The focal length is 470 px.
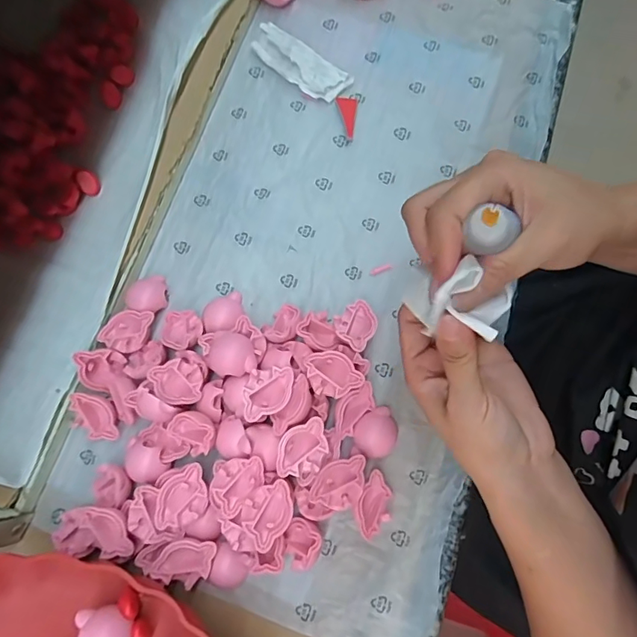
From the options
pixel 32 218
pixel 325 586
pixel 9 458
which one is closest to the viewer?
pixel 325 586

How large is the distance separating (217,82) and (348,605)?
0.375 m

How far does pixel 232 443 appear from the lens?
28.4cm

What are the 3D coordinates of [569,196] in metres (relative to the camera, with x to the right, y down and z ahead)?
(0.120, -0.058, 0.215)

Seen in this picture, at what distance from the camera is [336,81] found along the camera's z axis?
362 mm

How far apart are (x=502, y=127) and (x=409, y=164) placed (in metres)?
0.079

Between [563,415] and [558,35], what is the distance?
0.298m

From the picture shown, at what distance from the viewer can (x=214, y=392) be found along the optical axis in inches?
11.68

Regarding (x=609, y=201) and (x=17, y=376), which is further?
(x=17, y=376)

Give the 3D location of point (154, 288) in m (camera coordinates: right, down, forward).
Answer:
(-0.113, -0.020, 0.337)

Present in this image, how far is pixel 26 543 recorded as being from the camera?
0.323m

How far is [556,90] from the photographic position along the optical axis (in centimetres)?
35.7

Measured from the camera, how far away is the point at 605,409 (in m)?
0.314

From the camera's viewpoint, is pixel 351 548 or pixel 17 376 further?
pixel 17 376

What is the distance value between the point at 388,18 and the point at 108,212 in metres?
0.264

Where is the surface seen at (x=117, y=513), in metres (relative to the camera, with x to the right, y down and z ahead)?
(-0.120, 0.118, 0.293)

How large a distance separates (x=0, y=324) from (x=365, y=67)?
322 mm

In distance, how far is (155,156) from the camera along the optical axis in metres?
0.353

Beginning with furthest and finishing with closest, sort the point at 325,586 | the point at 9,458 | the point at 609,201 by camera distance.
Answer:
1. the point at 9,458
2. the point at 325,586
3. the point at 609,201

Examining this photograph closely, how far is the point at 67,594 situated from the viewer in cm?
29.1

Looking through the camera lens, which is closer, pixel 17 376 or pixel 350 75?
pixel 17 376

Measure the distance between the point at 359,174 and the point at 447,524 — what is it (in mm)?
248

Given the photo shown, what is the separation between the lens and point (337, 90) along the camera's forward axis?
362mm
